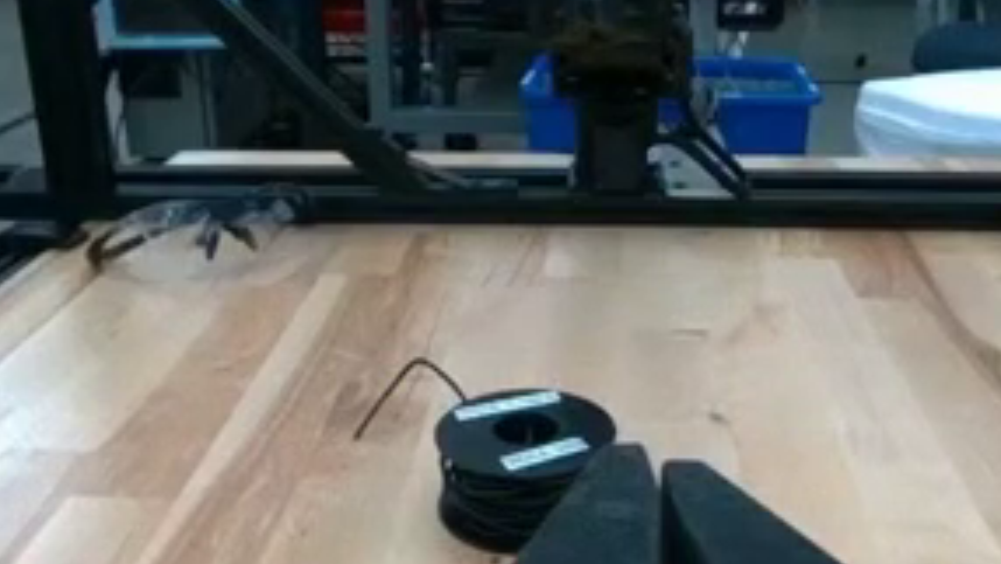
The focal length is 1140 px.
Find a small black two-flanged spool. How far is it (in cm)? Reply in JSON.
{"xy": [526, 436], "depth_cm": 43.0}
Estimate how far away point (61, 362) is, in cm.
55.9
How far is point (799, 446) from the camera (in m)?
0.48
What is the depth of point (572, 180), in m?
0.77
